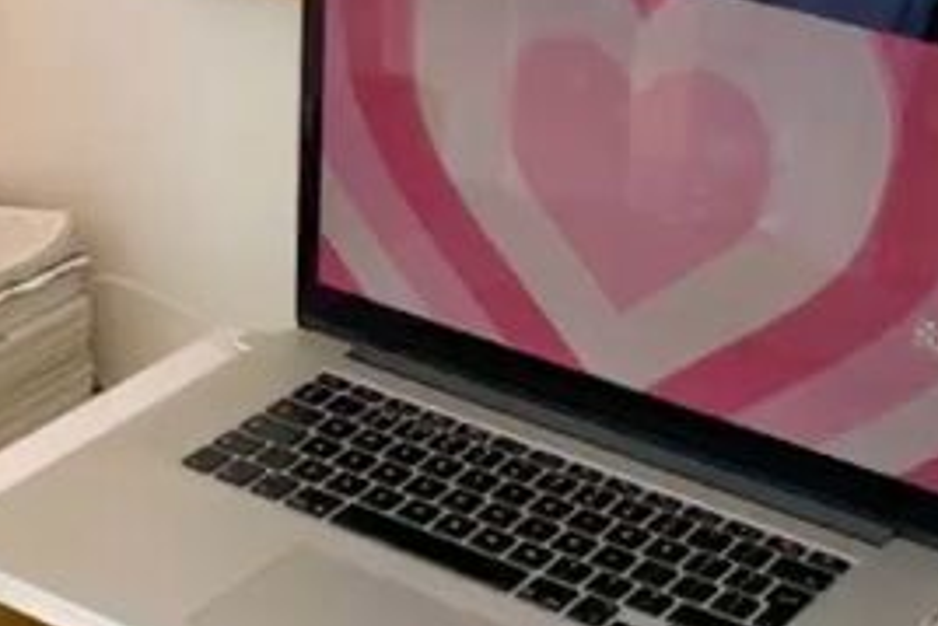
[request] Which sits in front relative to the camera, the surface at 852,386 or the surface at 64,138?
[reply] The surface at 852,386.
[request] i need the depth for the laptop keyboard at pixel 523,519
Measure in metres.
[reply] 1.61 m.
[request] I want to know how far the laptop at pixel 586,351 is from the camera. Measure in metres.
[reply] 1.66 m.
